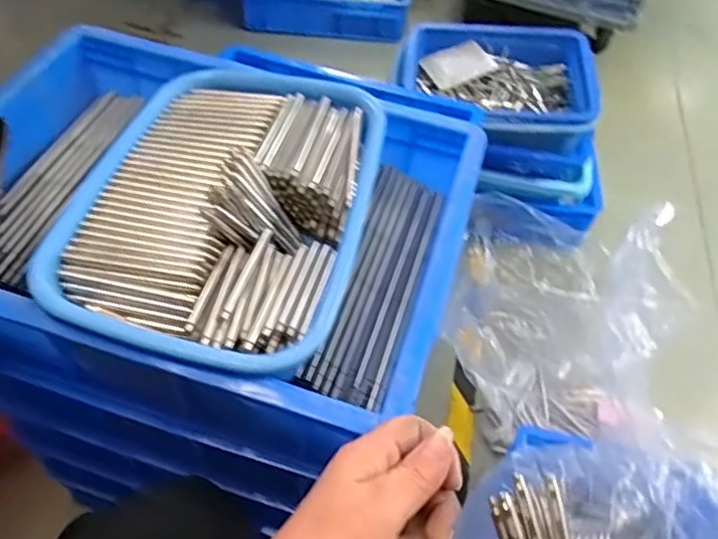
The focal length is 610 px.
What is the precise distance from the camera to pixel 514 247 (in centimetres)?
108.1

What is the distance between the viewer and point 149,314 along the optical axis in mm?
415

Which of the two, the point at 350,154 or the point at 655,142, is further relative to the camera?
the point at 655,142

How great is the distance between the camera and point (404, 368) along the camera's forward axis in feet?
1.289

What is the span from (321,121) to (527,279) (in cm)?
63.4

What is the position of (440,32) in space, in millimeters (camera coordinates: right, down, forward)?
(145, -419, 1084)

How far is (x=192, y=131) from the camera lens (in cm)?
52.3

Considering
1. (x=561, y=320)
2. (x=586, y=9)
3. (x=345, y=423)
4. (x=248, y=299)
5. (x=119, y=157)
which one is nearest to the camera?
(x=345, y=423)

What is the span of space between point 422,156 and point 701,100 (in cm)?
157.8

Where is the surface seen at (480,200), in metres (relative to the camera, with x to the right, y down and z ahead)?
(0.200, -0.114, 1.012)

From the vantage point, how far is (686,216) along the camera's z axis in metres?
1.114

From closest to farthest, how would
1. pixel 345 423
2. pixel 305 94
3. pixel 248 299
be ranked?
pixel 345 423 → pixel 248 299 → pixel 305 94

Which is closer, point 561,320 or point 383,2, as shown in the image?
point 561,320

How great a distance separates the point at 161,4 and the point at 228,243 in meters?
1.477

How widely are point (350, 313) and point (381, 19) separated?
1202 millimetres

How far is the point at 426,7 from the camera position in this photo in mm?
1652

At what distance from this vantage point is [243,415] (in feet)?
1.444

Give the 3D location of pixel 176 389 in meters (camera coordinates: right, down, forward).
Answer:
(-0.134, 0.088, 0.451)

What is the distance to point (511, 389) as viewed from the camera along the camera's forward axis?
927mm

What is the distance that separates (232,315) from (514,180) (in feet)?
2.335

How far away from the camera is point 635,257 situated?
2.698 feet

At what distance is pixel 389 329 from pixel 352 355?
0.041 m
